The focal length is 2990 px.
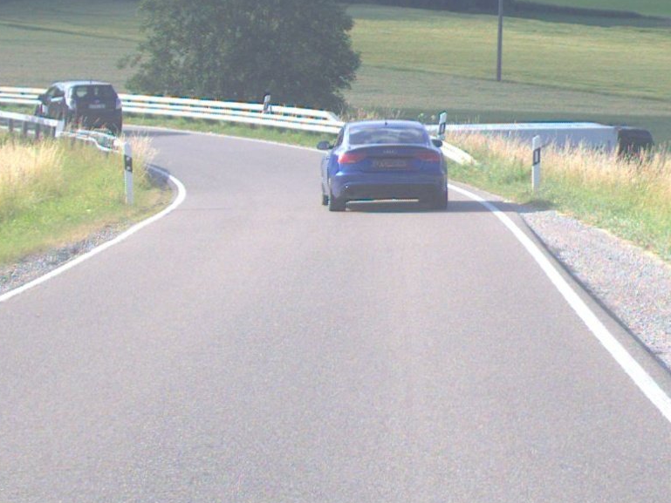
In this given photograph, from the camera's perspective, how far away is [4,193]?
41256 millimetres

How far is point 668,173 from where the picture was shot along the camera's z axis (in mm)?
49168

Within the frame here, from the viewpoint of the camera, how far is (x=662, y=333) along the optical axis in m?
22.8

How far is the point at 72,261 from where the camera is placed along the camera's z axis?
1290 inches

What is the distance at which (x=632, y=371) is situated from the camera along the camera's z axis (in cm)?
1876
